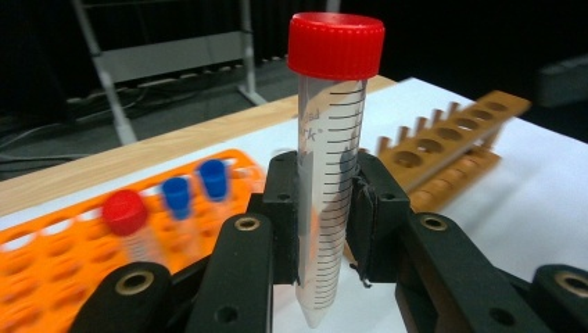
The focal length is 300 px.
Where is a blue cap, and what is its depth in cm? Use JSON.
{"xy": [176, 185], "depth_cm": 15.4}
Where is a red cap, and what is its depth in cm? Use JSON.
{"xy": [336, 42], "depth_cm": 6.3}
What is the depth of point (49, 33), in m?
1.614
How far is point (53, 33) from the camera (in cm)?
162.5
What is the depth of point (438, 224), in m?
0.070
